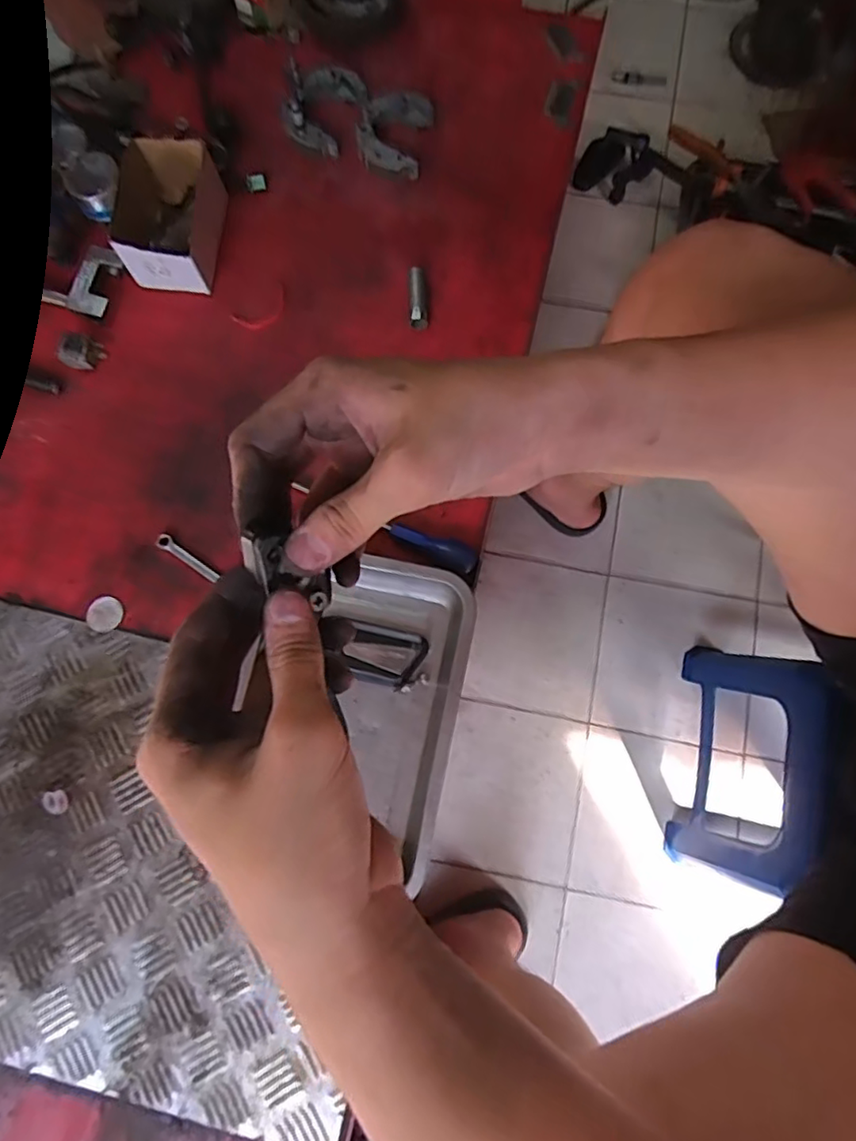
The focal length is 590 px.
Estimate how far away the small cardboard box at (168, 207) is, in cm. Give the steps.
Edges: (170, 138), (171, 293)
Actual span across the view ≈ 17.5 cm
Span in the image = √((171 − 170)² + (293 − 138)²) = 155 px
Depth = focal length × actual span ÷ span in the image = 590 × 17.5 ÷ 155 = 66.6 cm
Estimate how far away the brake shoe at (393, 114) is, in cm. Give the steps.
Edges: (404, 90), (382, 172)
Actual span across the view ≈ 10.4 cm
Span in the image = √((404 − 382)² + (172 − 90)²) = 85 px
Depth = focal length × actual span ÷ span in the image = 590 × 10.4 ÷ 85 = 72.2 cm
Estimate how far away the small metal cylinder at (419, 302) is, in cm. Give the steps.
Edges: (417, 265), (419, 330)
Actual span across the view ≈ 7.4 cm
Span in the image = √((419 − 417)² + (330 − 265)²) = 65 px
Depth = focal length × actual span ÷ span in the image = 590 × 7.4 ÷ 65 = 67.2 cm
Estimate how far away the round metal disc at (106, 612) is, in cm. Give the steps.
Edges: (85, 615), (124, 615)
Actual span across the view ≈ 4.1 cm
Span in the image = 124 − 85 = 39 px
Depth = focal length × actual span ÷ span in the image = 590 × 4.1 ÷ 39 = 62.0 cm
